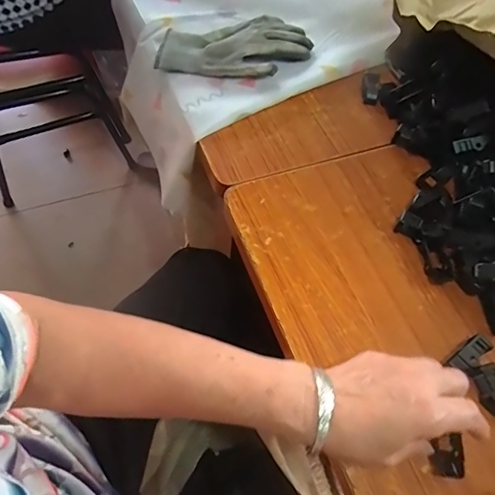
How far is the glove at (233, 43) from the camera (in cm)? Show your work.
Edge pixels: (153, 66), (312, 43)
True size: about 22.5 cm
Apparent size = sqrt((312 - 153)^2 + (66 - 43)^2) = 161 px
Focal length: about 430 px
Depth = focal length * true size / apparent size = 430 * 22.5 / 161 = 60.1 cm
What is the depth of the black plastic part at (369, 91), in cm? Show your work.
Edge pixels: (373, 73), (368, 104)
True size: about 4.4 cm
Apparent size = sqrt((373 - 368)^2 + (104 - 73)^2) = 31 px
Depth = focal length * true size / apparent size = 430 * 4.4 / 31 = 61.0 cm
